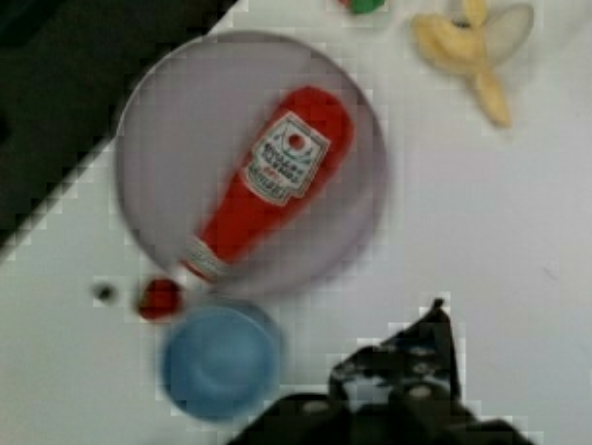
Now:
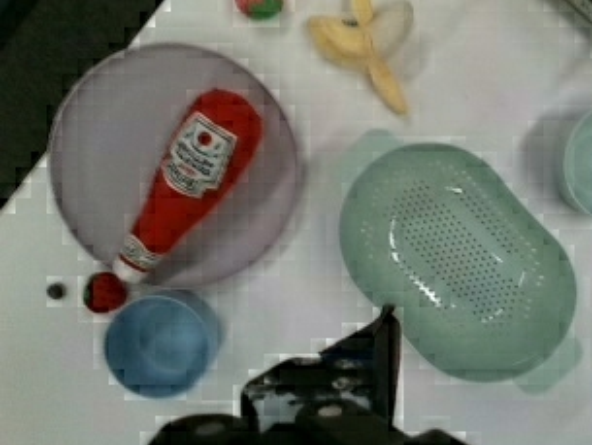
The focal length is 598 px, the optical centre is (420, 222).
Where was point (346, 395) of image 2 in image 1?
on the gripper
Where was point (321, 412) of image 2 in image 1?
on the gripper
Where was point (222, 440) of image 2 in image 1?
on the gripper
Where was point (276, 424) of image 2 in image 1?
on the gripper
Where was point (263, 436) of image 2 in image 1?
on the gripper
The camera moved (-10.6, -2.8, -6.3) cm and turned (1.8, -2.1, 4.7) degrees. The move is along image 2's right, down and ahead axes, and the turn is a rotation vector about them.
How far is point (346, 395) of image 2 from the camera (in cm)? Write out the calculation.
Match in image 1: it moves with the camera, so can't triangulate
Estimated depth ≈ 10.6 cm
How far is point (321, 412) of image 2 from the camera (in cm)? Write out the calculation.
Match in image 1: it moves with the camera, so can't triangulate
Estimated depth ≈ 10.0 cm
